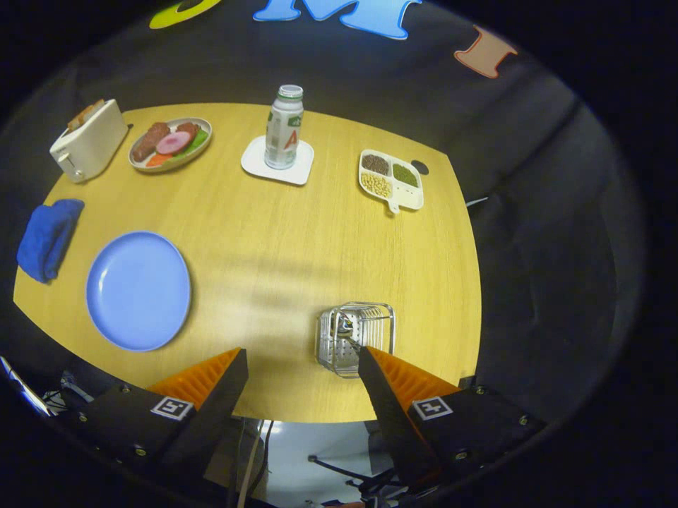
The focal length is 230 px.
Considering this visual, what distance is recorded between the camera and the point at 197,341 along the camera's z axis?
0.257 meters

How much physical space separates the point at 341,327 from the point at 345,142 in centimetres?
48.3

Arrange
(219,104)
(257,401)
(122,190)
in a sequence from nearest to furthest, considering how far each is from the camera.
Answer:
(257,401), (122,190), (219,104)

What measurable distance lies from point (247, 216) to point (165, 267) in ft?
0.557

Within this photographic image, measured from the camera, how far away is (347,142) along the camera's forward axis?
20.13 inches

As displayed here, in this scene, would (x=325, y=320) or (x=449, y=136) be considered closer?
(x=325, y=320)

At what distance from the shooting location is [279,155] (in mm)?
363

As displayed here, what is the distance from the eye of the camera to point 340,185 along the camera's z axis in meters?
0.440

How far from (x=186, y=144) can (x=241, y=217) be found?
26.6 cm

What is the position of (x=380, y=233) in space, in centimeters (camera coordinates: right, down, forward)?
(7.8, -4.4, 41.9)

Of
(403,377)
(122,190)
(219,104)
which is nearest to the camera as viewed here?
(403,377)

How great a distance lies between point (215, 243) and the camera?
32.3 cm

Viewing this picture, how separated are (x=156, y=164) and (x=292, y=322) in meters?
0.462

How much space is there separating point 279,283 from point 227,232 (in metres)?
0.129

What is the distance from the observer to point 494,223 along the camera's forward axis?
62.9 cm

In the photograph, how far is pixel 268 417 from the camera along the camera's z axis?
0.238m

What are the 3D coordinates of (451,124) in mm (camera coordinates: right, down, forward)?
(342, -422, 486)

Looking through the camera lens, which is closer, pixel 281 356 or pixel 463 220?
pixel 281 356

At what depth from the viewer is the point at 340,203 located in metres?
0.422

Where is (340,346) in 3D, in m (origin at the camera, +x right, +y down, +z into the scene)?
(0.006, 0.148, 0.294)

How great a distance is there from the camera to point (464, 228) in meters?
0.504

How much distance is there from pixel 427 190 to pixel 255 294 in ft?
1.561

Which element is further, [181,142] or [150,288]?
[181,142]
